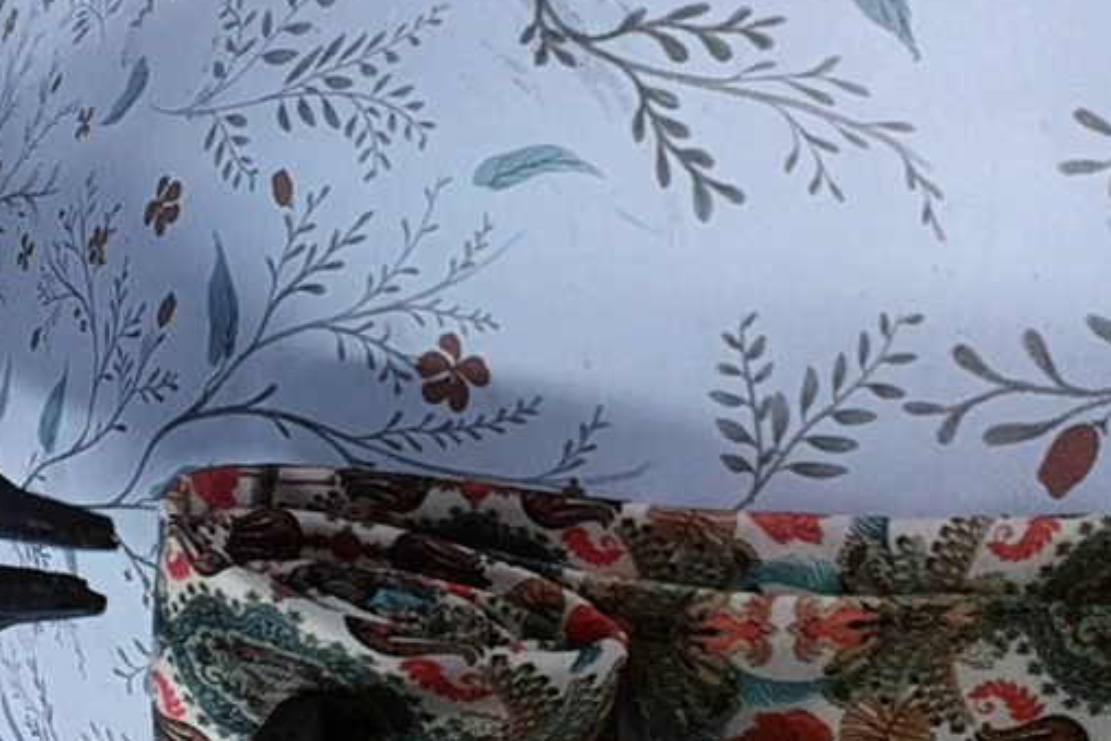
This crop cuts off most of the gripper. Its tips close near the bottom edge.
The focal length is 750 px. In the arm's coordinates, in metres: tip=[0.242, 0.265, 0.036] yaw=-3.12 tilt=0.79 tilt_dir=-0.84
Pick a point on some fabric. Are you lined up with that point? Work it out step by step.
Fabric: at (926, 691)
Where the gripper would land, going straight down: (470, 727)
Offset right in the picture ~ 0.059 m
Offset up in the picture ~ 0.003 m
Picture right, in the arm's axes = (cos(yaw), sin(yaw)) = (cos(-3.12), sin(-3.12)) = (-1.000, -0.022)
Picture up, in the arm's axes = (-sin(yaw), cos(yaw)) = (0.022, -1.000)
Move = offset right * picture right + offset up * picture up = 0.059 * (-1.000, -0.022) + 0.003 * (0.022, -1.000) = (-0.059, -0.004) m
Goal = tip + move = (0.242, 0.265) + (-0.059, -0.004) = (0.183, 0.261) m
Distance to move = sqrt((-0.059)**2 + (-0.004)**2) = 0.059 m
Lined up (within 0.02 m)? 0.059 >= 0.02, so no
